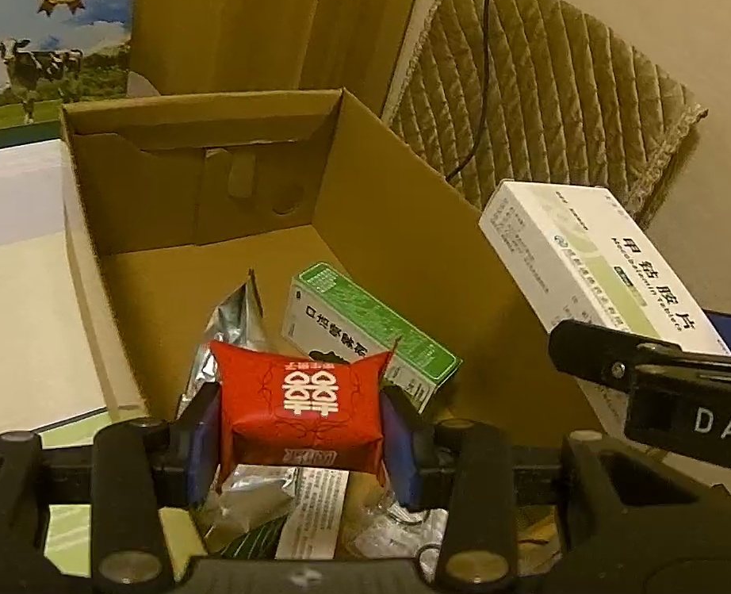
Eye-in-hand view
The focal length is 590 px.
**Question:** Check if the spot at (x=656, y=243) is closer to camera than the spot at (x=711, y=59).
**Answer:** No

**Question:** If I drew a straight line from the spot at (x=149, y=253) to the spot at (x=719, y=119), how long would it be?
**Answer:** Around 647 millimetres, point to point.

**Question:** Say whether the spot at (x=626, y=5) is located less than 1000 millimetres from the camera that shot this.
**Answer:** Yes

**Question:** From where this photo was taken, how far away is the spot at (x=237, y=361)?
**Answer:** It's roughly 148 millimetres from the lens.

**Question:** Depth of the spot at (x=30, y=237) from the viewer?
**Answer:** Maybe 408 millimetres.

